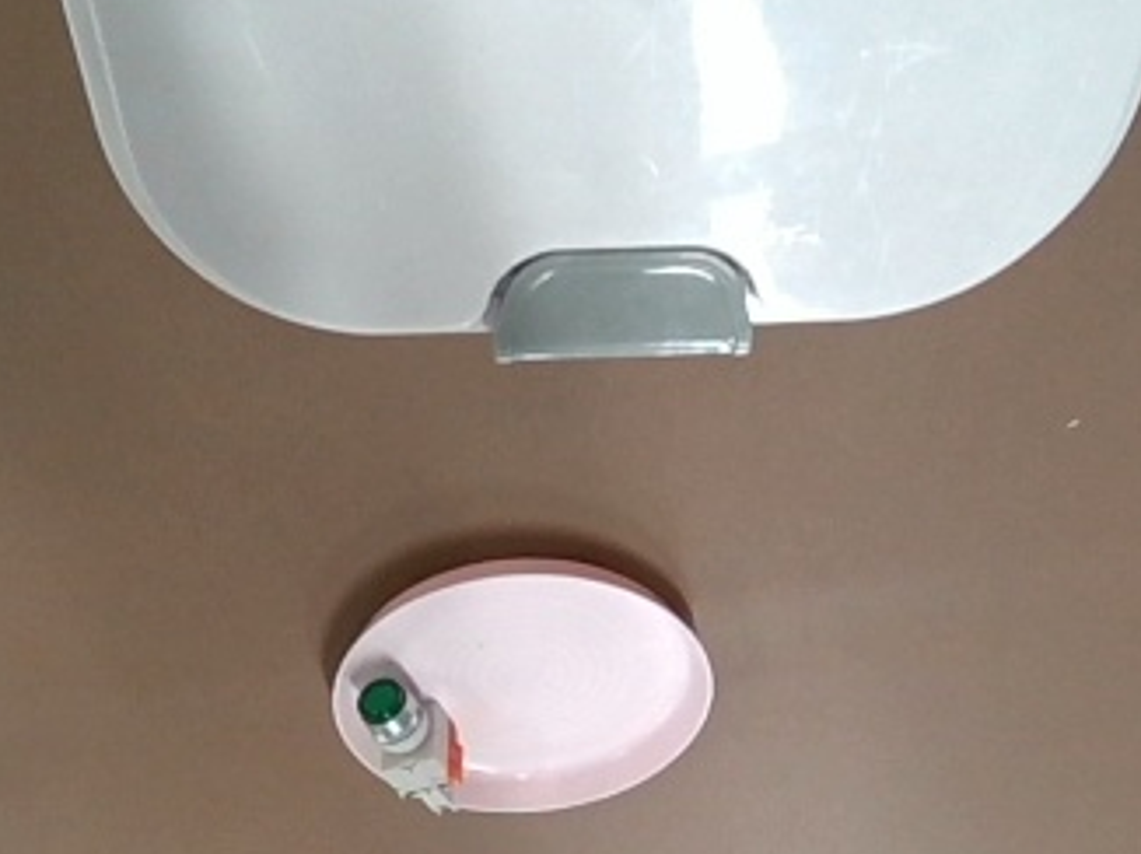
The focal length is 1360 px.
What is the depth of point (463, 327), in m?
0.33
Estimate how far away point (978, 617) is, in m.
0.66
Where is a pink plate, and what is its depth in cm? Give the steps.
Location: (565, 677)
Edges: (334, 686), (712, 686)
Size in the image = 712 - 334 = 378 px
Actual size ~ 18.1 cm
Distance from the camera = focal length * actual size / size in the image = 1360 * 18.1 / 378 = 65.1 cm
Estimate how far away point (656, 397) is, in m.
0.55
